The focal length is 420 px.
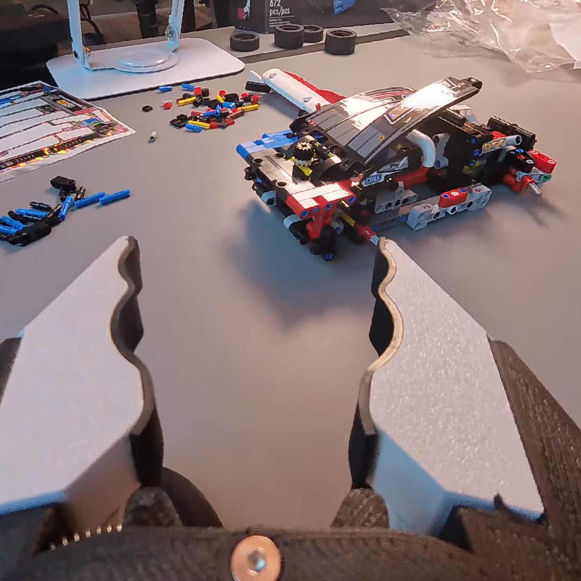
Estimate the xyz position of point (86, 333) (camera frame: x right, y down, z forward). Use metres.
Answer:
(-0.044, 0.009, 0.087)

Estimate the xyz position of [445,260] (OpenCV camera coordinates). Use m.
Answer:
(0.101, -0.020, 0.286)

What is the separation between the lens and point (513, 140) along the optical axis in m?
0.331

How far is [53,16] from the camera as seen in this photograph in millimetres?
512

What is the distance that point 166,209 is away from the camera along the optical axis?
31.0 cm

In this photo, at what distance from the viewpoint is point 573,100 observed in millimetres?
488

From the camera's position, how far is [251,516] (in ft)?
0.555

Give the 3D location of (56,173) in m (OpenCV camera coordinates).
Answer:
(-0.199, -0.100, 0.338)

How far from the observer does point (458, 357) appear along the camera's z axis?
0.290 feet

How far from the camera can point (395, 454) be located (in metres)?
0.070

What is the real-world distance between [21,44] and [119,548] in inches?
24.73

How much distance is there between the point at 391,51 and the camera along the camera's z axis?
23.64 inches

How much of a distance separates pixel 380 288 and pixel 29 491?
0.083m

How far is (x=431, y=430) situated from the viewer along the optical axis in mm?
74
